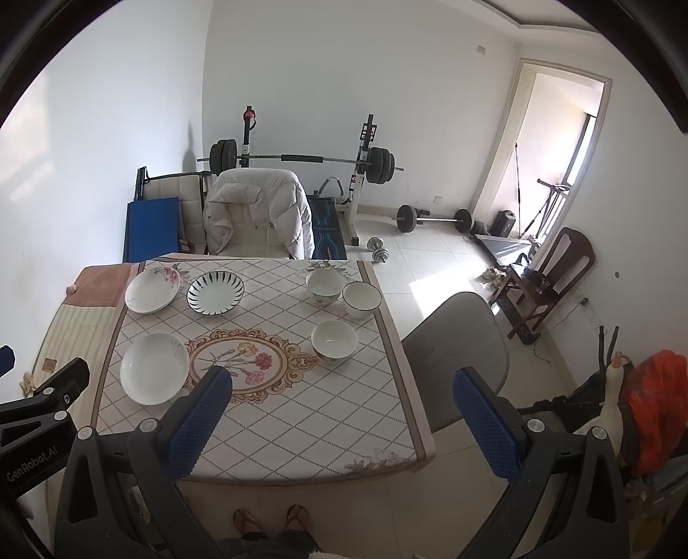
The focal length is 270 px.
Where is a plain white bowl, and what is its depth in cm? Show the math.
Location: (333, 338)
Edges: (312, 344), (356, 335)
Span in pixels = sqrt((356 - 312)^2 + (344 - 335)^2) = 45 px
True span ≈ 11.5 cm
Depth = focal length * true span / span in pixels = 270 * 11.5 / 45 = 69.0 cm
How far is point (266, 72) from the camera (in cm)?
161.9
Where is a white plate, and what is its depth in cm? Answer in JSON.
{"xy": [216, 292], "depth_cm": 75.7}
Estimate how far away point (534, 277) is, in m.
1.71
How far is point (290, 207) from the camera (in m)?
1.27
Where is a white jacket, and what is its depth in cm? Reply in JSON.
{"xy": [273, 195], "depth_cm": 124.8}
